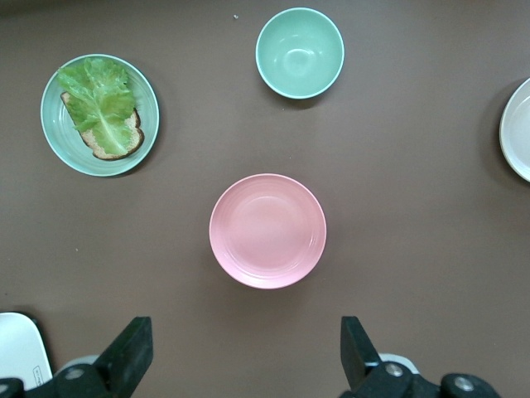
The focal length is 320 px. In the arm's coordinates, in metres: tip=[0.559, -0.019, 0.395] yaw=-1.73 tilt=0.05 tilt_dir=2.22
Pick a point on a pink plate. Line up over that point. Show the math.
Pink plate: pixel (267, 223)
Spot straight below the gripper: (269, 210)
Gap right in the image ~ -0.003 m
Gap up in the image ~ -0.023 m
Image right, in the arm's axes = (cos(yaw), sin(yaw)) = (cos(-1.73), sin(-1.73)) = (-0.159, -0.987)
Image up, in the arm's axes = (-sin(yaw), cos(yaw)) = (0.987, -0.159)
Move = gap right * image right + gap up * image up = -0.003 * (-0.159, -0.987) + (-0.023) * (0.987, -0.159) = (-0.022, 0.007) m
New position = tip + move = (0.559, -0.019) + (-0.022, 0.007) = (0.537, -0.012) m
Distance to move = sqrt((-0.022)**2 + 0.007**2) = 0.023 m
Lined up to begin with (within 0.02 m)? 0.023 >= 0.02, so no
